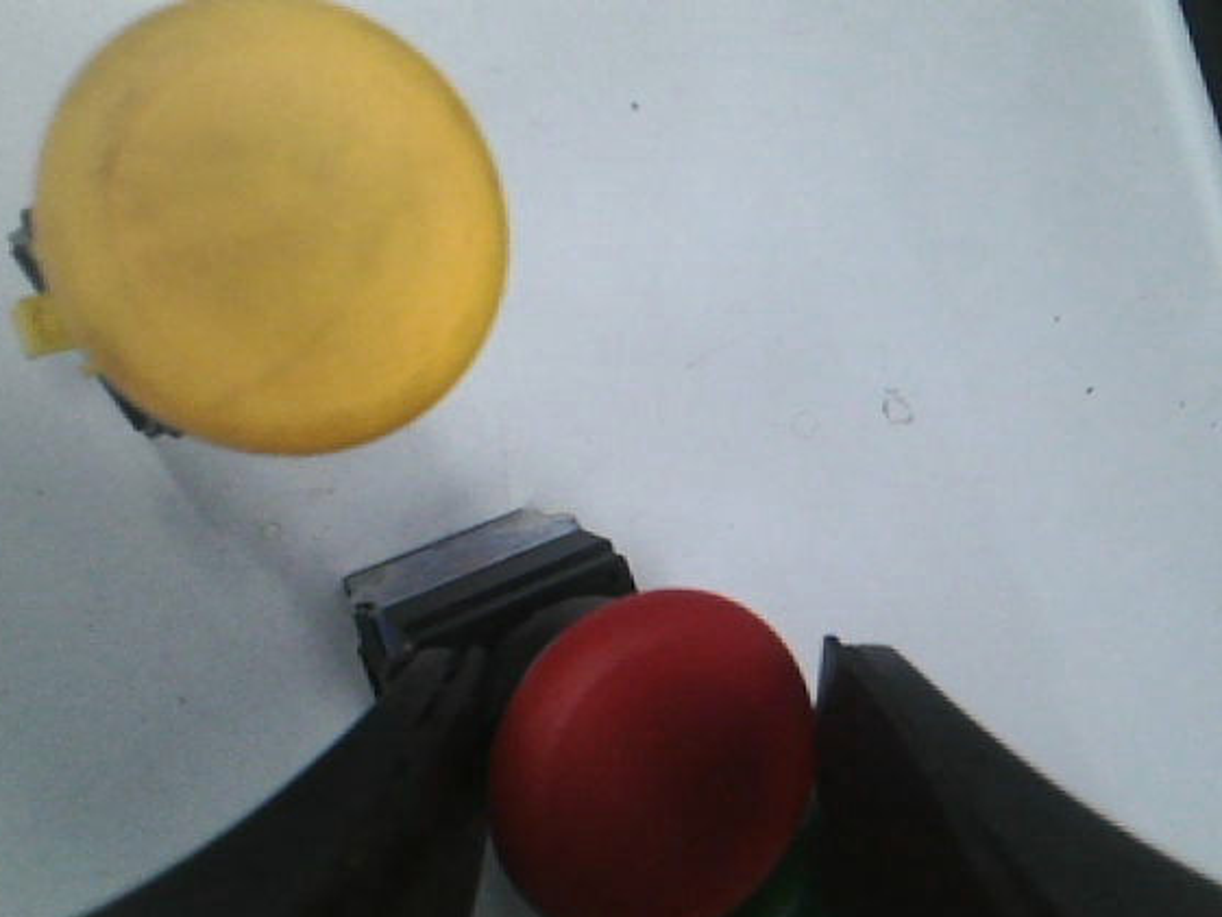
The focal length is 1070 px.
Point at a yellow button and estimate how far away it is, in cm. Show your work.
Pixel: (271, 212)
Opposite edges: (35, 226), (506, 226)
Size in pixels = 506 - 35 = 471 px
Actual size ~ 3.8 cm
Depth = focal length * actual size / size in pixels = 1070 * 3.8 / 471 = 8.6 cm
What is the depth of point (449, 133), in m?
0.095
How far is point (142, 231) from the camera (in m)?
0.084
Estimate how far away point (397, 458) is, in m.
0.171
